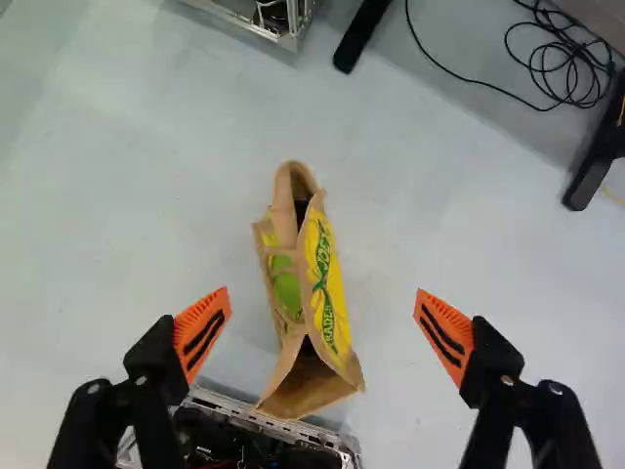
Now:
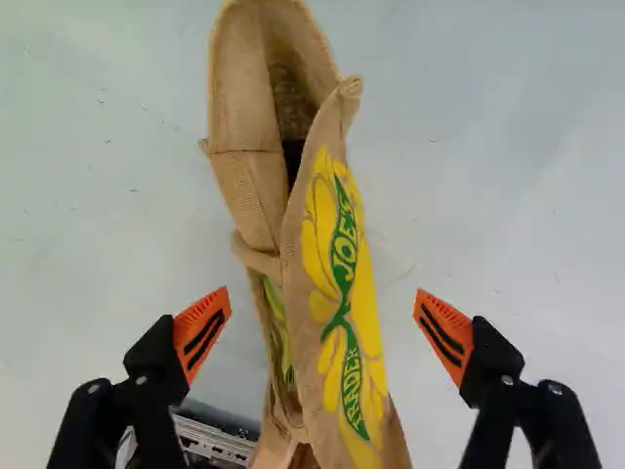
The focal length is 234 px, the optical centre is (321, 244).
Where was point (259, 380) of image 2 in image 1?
[265, 362]
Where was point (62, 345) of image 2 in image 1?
[116, 341]
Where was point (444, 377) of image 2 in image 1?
[396, 355]
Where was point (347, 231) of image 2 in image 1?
[324, 246]
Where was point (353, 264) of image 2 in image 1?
[327, 262]
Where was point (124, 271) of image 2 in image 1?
[176, 282]
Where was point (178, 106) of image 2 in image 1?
[224, 180]
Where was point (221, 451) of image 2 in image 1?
[238, 413]
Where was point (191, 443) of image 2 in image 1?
[216, 406]
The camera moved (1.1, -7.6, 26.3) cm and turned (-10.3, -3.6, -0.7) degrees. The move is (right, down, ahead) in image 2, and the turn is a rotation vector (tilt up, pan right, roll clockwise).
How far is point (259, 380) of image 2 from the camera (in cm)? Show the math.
Match in image 1: (265, 362)
Lens distortion: small
With the camera's turn undone = (265, 362) rotated by (10.3, 3.6, 0.7) degrees = (283, 312)
Shift in y = 312 - 380 = -68 px
Pixels from centre = 312 - 244 = 68 px
Depth = (focal length × move down - pixels from centre × move ahead) / shift = (234 × (-7.6) - 68 × 26.3) / (-68) = (-1778.4 - 1788.4) / (-68) = -3566.8 / (-68) = 52.5 cm
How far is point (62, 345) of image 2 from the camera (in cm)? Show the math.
Match in image 1: (116, 341)
Lens distortion: too large to triangulate
Depth by eye ≈ 51.4 cm
